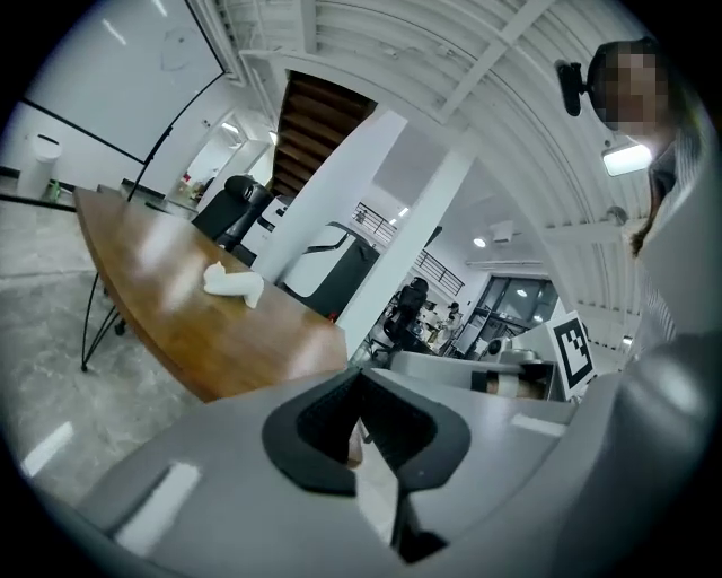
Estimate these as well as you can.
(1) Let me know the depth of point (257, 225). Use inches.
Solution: Looks like 72.9 in.
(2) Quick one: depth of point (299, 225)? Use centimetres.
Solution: 142.2 cm.
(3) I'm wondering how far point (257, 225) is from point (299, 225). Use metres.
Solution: I'd say 0.874 m.
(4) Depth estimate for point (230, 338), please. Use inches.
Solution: 10.5 in from the camera.
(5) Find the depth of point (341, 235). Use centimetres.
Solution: About 158.4 cm.
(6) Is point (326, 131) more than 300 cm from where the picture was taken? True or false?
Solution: false
